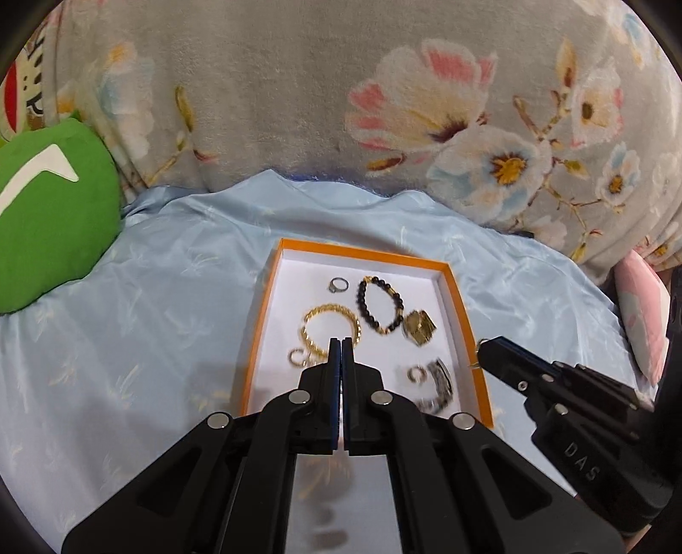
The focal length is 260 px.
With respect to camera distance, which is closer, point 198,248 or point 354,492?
point 354,492

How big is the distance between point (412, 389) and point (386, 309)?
0.304 ft

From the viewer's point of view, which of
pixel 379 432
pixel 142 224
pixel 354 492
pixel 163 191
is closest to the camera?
pixel 379 432

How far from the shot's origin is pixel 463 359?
24.1cm

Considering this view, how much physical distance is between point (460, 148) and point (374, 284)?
23.4 centimetres

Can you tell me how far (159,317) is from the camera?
212 millimetres

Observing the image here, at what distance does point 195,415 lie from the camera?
0.165 m

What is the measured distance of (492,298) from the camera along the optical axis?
0.320m

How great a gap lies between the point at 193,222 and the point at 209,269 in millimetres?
86

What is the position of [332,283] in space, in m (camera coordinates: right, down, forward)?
(-0.009, 0.008, 0.290)

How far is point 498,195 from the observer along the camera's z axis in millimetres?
370

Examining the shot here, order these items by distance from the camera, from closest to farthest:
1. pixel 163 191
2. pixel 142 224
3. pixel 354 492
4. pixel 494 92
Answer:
pixel 354 492 < pixel 494 92 < pixel 142 224 < pixel 163 191

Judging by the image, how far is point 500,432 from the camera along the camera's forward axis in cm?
19.5

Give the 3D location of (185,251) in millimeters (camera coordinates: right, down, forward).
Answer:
(-187, -31, 275)

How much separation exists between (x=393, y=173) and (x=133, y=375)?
15.78 inches

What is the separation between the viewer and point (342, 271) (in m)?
0.309

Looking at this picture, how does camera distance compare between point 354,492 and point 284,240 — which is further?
point 284,240

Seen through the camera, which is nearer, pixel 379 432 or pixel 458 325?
pixel 379 432

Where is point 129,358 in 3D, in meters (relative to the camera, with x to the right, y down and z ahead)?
(-0.196, 0.075, 0.176)

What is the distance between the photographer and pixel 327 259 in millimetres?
306

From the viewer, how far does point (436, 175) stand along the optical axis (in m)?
0.361

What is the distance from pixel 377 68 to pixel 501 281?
1.075 ft

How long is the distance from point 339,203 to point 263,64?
0.677 feet
